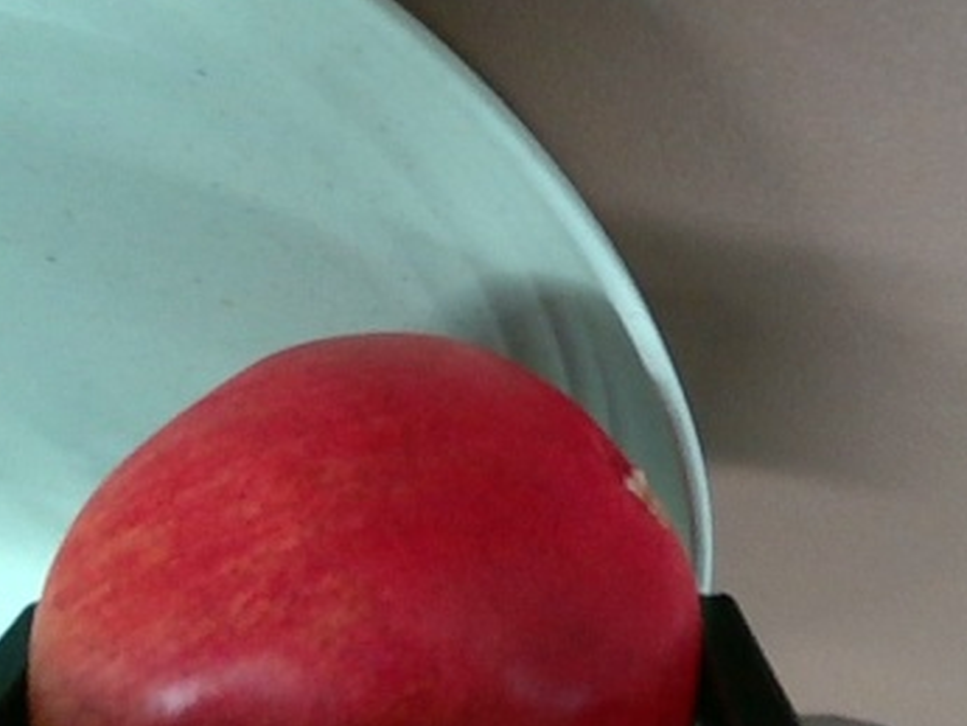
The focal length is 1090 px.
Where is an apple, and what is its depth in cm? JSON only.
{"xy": [365, 637], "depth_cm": 10.7}
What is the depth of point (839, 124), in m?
0.138
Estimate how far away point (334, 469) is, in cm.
11.6
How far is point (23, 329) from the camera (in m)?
0.185
